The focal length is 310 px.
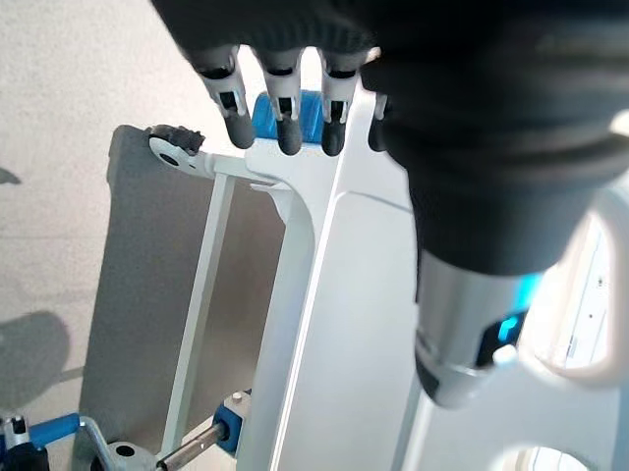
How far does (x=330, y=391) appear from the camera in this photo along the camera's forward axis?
28.2 centimetres

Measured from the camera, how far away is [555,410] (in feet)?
0.675

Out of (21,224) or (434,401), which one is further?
(21,224)

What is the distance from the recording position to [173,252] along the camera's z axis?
0.691m

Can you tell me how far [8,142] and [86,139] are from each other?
0.337ft

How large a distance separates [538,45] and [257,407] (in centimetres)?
38.0

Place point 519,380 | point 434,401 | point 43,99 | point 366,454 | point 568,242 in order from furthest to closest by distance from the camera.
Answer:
1. point 43,99
2. point 366,454
3. point 519,380
4. point 434,401
5. point 568,242

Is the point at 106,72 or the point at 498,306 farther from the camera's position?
the point at 106,72

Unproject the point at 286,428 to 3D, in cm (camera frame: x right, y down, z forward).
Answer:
(-3.4, 16.8, 29.7)

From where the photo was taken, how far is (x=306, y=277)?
30.9cm

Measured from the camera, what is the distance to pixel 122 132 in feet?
1.844

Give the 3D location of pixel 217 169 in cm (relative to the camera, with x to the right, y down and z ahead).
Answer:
(-19.4, -15.7, 57.2)

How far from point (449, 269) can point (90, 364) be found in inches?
28.62

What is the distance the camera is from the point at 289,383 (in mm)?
294

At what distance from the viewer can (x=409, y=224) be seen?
26.3 centimetres

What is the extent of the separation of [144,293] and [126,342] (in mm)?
105

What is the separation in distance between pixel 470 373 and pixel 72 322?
0.677 meters

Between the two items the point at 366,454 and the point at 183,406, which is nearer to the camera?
the point at 366,454

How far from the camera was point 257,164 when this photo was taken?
31.9 cm

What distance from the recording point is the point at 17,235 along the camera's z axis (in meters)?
0.463

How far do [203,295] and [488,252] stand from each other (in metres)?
0.600

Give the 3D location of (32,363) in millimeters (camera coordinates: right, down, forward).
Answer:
(-479, 182, 507)

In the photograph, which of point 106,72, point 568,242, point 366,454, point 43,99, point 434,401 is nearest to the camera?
point 568,242
